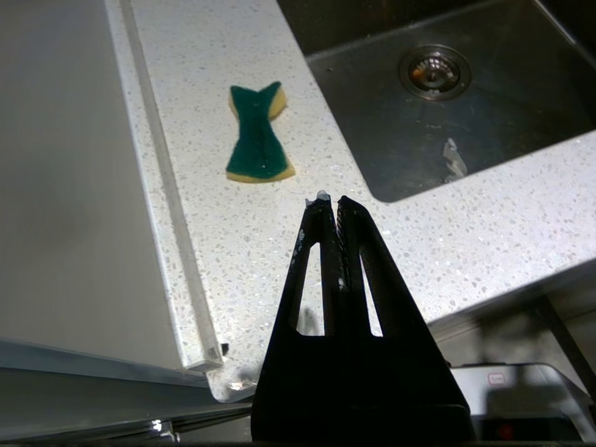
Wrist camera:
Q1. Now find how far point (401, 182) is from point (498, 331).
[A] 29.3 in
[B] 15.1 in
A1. A

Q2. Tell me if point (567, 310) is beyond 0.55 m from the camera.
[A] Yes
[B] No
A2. A

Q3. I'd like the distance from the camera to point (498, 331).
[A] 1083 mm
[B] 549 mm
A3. A

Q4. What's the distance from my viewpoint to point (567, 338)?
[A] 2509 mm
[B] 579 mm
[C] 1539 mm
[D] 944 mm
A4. D

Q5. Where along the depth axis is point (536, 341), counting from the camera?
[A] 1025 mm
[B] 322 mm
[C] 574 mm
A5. A

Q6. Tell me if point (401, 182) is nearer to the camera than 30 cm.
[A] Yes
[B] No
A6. B

